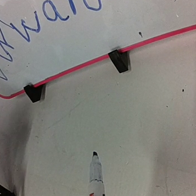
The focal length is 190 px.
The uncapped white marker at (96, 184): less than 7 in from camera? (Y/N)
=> Y
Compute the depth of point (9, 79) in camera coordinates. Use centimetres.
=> It's 30.4 cm away.
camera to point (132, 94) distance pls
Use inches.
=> 9.6 in, roughly.
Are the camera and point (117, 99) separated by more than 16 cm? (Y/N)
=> Y
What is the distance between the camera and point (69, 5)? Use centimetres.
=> Somewhere near 20.8 cm.
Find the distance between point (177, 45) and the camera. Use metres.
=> I'd estimate 0.234 m.
